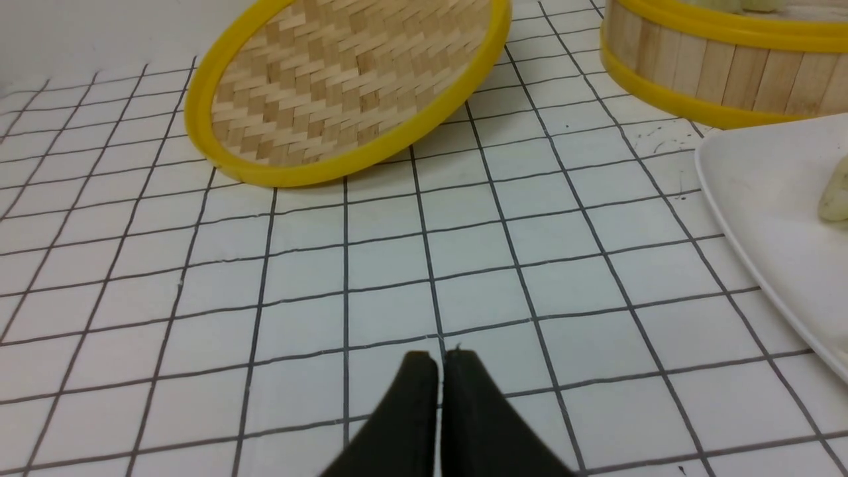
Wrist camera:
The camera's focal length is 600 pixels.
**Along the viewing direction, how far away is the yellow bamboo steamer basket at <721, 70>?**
14.9 in.

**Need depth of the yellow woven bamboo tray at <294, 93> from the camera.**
18.9 in.

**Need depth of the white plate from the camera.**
13.3 in.

